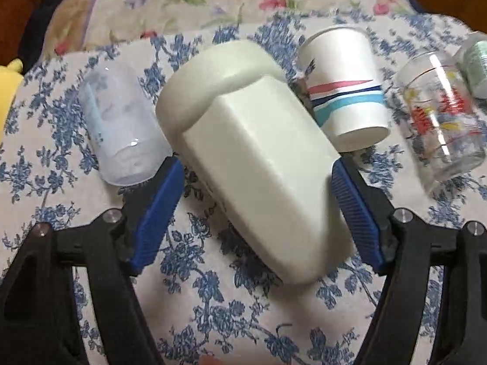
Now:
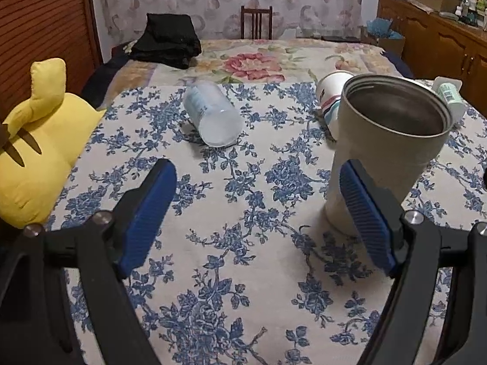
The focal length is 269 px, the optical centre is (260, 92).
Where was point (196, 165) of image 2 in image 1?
hidden
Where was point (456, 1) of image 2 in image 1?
out of view
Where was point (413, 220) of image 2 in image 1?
on the gripper
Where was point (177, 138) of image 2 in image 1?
[86, 162]
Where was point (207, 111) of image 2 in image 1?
[104, 145]
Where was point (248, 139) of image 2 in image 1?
hidden
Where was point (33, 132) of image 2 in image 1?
out of view
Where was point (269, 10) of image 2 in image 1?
out of view
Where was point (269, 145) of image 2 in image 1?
hidden
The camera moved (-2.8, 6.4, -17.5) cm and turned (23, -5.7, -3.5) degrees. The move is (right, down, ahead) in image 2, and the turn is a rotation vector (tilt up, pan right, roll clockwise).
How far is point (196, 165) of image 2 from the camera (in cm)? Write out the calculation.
Same point in image 1: hidden, so can't triangulate
Estimated depth ≈ 29.9 cm
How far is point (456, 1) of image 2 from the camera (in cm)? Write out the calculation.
Same point in image 1: out of view, so can't triangulate
Estimated depth ≈ 141.9 cm
